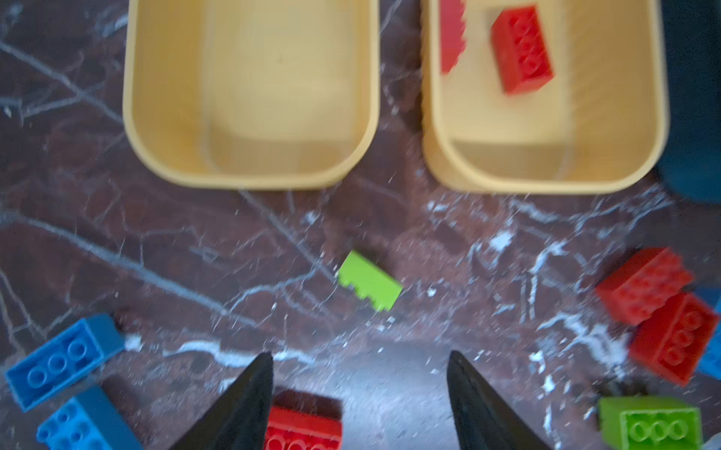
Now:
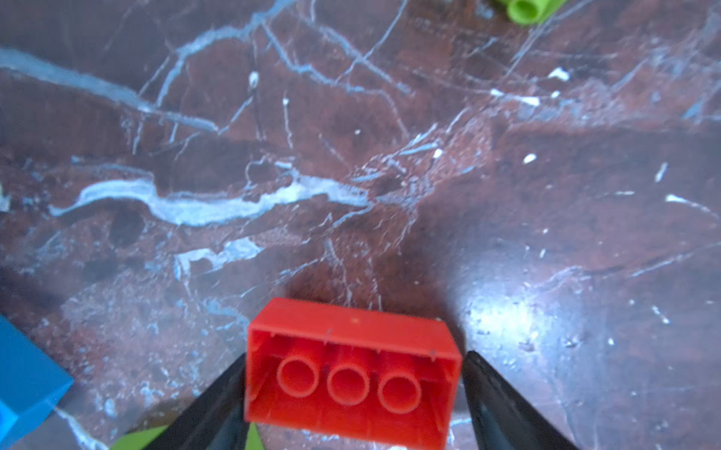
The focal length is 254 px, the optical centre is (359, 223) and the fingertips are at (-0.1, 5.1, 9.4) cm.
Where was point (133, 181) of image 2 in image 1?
[209, 343]
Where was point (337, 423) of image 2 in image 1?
out of view
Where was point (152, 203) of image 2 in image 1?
[216, 354]
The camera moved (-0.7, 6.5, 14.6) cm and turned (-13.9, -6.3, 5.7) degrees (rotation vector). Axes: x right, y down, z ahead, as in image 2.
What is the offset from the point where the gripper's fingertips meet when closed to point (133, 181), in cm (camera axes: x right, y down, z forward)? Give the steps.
In image 1: (209, 343)
Lens distortion: small
Without the rotation = (209, 343) rotated by (13.9, 6.3, -5.7) degrees = (263, 281)
Parallax in x = 263 - 133 = 130 px
Pixels from centre = 263 - 359 = -96 px
Depth = (focal length × move right - pixels from centre × move ahead) / parallax = (254 × (-0.7) - (-96) × 14.6) / 130 = (-177.8 - (-1401.6)) / 130 = 1223.8 / 130 = 9.4 cm
Right of the camera = (x - centre x) × depth / focal length = (133 - 359) × 9.4 / 254 = -8.4 cm
Down from the camera = (y - centre y) × depth / focal length = (181 - 223) × 9.4 / 254 = -1.6 cm
From the fingertips = (right, down, depth) - fingertips = (-8.4, -1.6, 9.4) - (-0.1, 5.1, 9.4) = (-8.3, -6.7, 0.0) cm
Between the fingers? no
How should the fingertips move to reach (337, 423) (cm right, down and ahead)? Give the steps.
In image 1: out of view, so can't triangulate
Depth ≈ 8.0 cm
Right of the camera ≈ -0.7 cm
Down from the camera ≈ 5.9 cm
From the fingertips = (right, down, depth) - fingertips = (-0.7, 5.9, 8.0) - (-0.1, 5.1, 9.4) = (-0.6, 0.8, -1.4) cm
Between the fingers? yes
